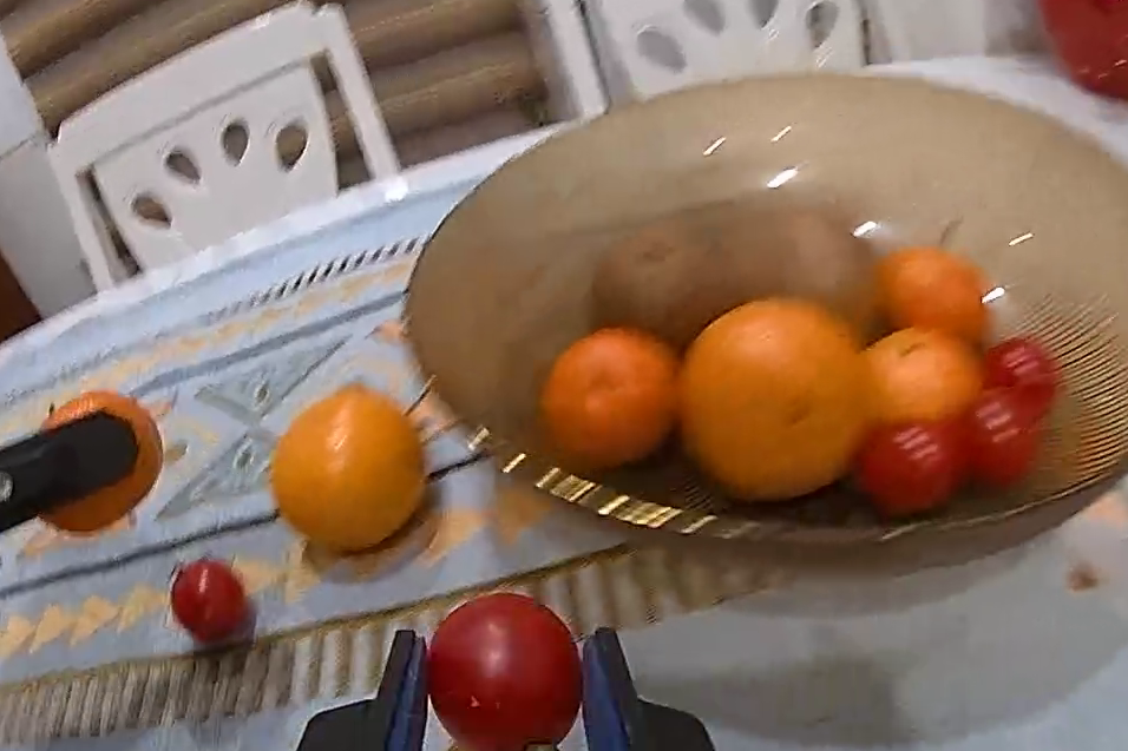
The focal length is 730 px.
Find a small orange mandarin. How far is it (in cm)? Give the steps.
Pixel: (610, 396)
Opposite edges: (606, 468), (611, 327)
Span in the image = √((611 − 606)² + (468 − 327)²) = 141 px
Real span ≈ 4.3 cm
Depth = focal length × real span / span in the image = 730 × 4.3 / 141 = 22.3 cm
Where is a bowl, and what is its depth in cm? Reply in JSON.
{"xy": [1088, 263], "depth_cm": 19.1}
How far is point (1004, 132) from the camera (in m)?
0.224
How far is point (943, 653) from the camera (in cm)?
16.3
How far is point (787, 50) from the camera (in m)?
0.595
